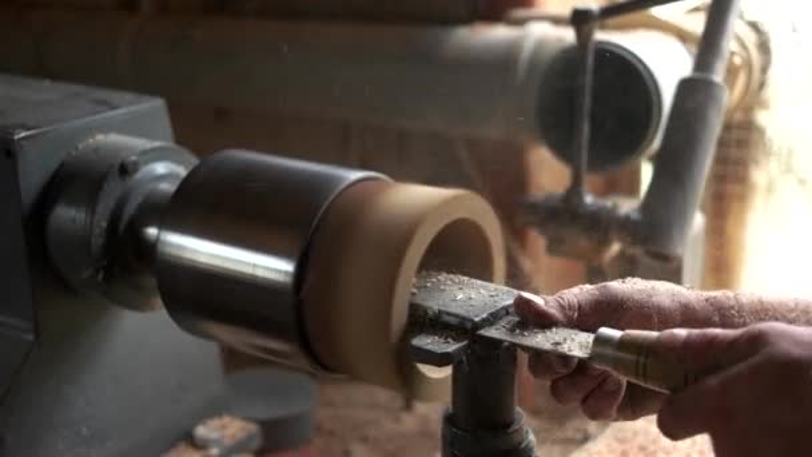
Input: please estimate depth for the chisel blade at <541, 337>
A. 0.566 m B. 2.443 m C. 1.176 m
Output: C
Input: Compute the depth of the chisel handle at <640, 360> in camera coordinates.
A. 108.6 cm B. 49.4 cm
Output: A
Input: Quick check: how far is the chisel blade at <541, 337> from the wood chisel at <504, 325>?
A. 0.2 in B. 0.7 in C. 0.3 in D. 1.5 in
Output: D
